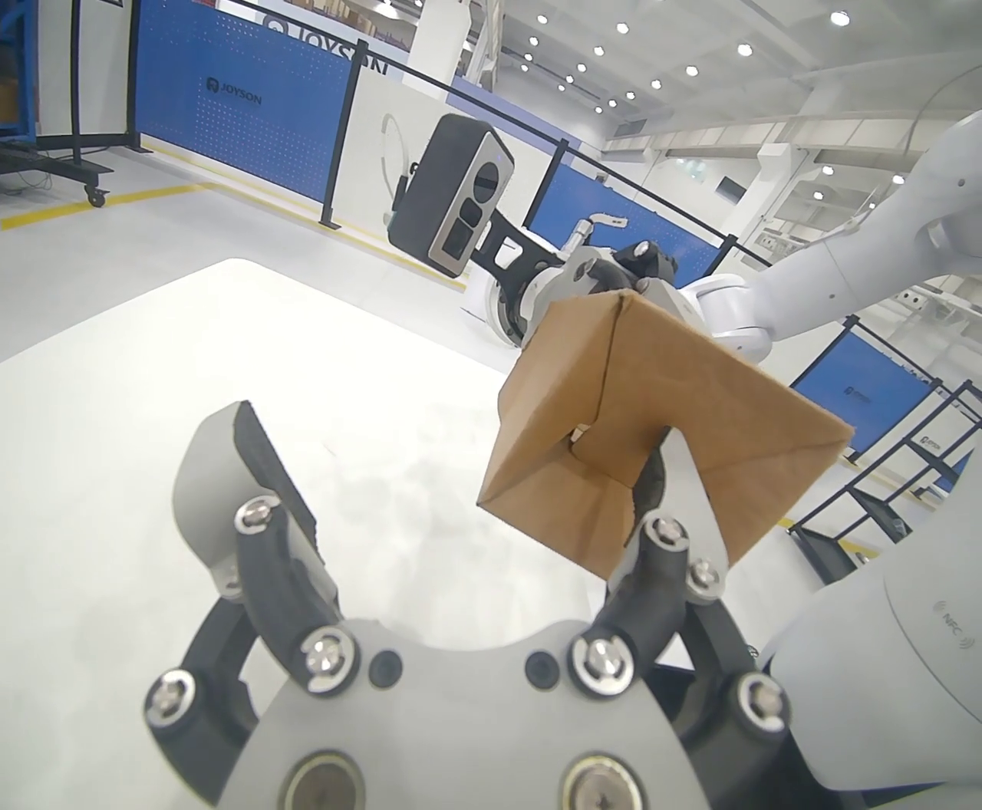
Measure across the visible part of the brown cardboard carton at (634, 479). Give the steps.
Actual size ≈ 8.4 cm
Edges: (581, 566), (717, 344)
Apparent size = √((717 - 581)² + (566 - 344)²) = 260 px
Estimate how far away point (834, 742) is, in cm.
30.7
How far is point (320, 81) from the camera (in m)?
2.256
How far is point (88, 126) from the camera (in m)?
2.131
